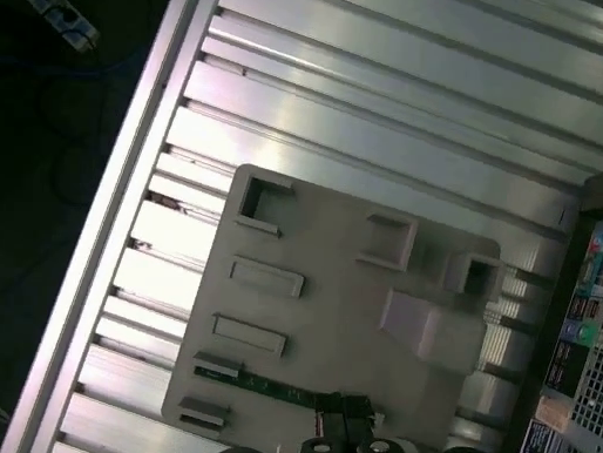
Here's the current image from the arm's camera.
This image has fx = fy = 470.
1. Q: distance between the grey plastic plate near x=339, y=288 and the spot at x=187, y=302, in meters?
0.119 meters
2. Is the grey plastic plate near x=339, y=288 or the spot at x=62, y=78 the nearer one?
the grey plastic plate near x=339, y=288
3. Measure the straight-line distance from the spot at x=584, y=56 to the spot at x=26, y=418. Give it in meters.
0.530 meters
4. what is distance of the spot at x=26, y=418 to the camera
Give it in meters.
0.357 meters
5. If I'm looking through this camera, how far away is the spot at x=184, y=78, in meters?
0.374 meters
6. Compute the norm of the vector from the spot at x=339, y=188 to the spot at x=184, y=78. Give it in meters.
0.151 meters
